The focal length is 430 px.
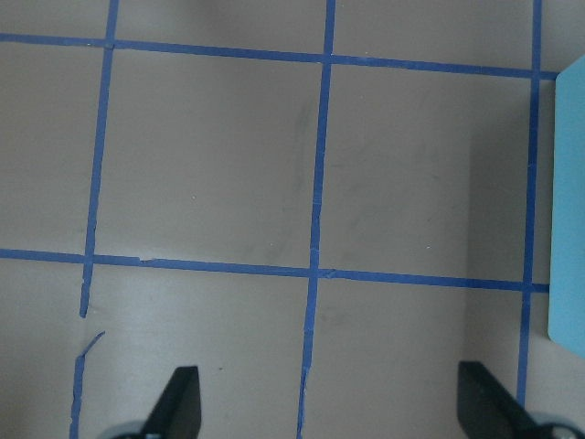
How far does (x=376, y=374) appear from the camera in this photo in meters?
0.47

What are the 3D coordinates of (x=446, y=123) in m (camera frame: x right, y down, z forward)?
(0.170, -0.107, 0.475)

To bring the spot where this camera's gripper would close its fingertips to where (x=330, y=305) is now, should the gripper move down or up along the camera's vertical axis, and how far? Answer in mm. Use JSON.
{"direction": "down", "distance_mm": 36}

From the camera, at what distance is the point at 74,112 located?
468 mm

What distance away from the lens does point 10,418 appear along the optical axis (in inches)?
18.05

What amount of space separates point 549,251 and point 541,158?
0.340 feet

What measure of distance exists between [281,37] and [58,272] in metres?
0.36

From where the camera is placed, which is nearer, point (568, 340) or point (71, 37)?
point (568, 340)

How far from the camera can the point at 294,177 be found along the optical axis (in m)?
0.47

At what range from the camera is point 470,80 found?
0.48 m

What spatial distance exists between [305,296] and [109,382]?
23.3 centimetres

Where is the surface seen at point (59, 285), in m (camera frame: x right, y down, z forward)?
(-0.256, 0.072, 0.463)

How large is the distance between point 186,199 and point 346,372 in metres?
0.26

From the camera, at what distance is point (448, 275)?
47.0 centimetres

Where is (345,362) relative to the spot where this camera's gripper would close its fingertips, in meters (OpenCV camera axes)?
(0.045, 0.099, 0.306)

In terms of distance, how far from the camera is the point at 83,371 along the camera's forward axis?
461 millimetres

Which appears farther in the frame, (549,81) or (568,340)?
(549,81)

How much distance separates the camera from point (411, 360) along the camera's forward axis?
46.7 centimetres

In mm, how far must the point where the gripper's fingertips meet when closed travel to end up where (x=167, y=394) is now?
61

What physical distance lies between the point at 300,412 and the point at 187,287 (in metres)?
0.18

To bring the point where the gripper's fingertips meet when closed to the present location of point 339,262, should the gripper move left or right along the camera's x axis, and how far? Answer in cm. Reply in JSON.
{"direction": "right", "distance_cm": 3.8}

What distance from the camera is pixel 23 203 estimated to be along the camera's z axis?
46.5 centimetres

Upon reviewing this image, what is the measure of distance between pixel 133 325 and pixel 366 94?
361mm

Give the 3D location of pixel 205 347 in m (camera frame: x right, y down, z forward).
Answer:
(-0.097, 0.140, 0.464)
